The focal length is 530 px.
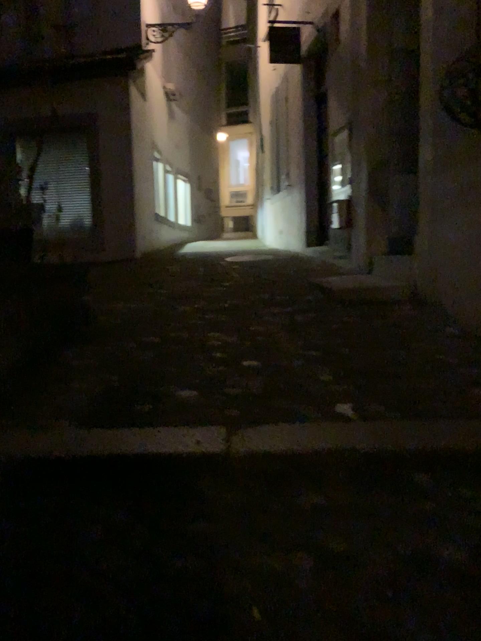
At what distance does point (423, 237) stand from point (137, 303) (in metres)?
2.30

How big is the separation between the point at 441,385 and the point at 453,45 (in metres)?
2.42

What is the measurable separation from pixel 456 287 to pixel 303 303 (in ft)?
3.87

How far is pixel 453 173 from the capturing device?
3621 millimetres

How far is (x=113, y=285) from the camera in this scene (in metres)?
4.85

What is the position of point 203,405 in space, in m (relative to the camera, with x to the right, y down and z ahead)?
(-0.17, 0.43, 2.45)

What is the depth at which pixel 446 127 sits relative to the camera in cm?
369

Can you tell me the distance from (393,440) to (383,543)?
56cm

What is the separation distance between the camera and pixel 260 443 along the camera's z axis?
2.11m

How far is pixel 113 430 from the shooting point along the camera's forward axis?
220 centimetres

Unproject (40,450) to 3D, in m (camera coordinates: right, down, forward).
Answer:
(-0.77, 0.53, 2.05)

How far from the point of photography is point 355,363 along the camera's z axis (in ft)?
9.83

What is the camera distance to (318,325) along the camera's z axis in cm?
369

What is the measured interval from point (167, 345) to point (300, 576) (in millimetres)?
1941

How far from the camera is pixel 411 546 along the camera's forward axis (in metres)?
1.64

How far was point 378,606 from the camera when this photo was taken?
1.43m

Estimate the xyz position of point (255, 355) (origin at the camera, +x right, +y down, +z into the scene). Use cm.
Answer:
(9, 25, 312)
